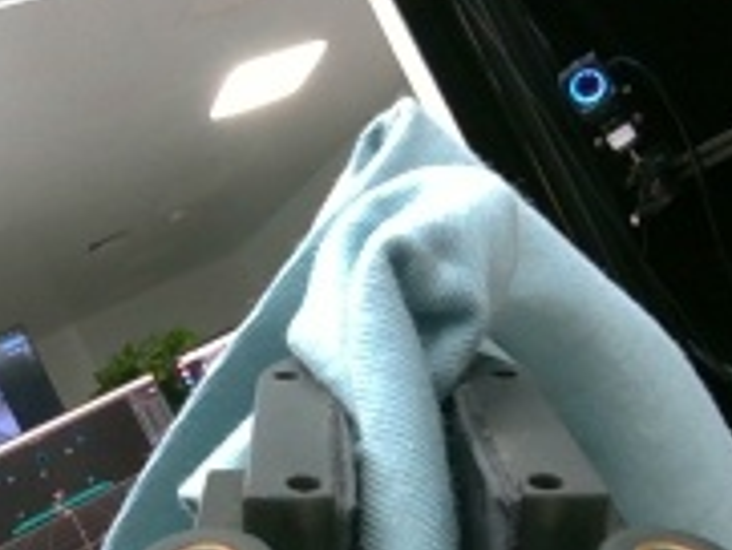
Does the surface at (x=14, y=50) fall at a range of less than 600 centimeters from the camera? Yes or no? yes
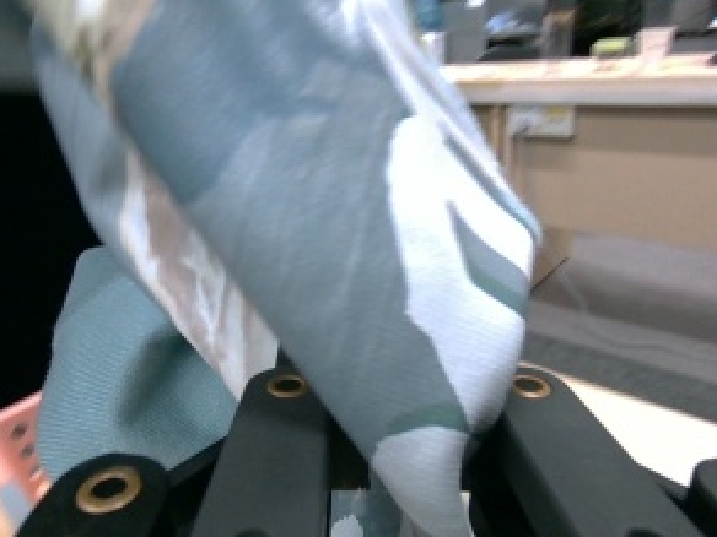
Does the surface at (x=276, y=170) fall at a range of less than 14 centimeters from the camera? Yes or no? yes
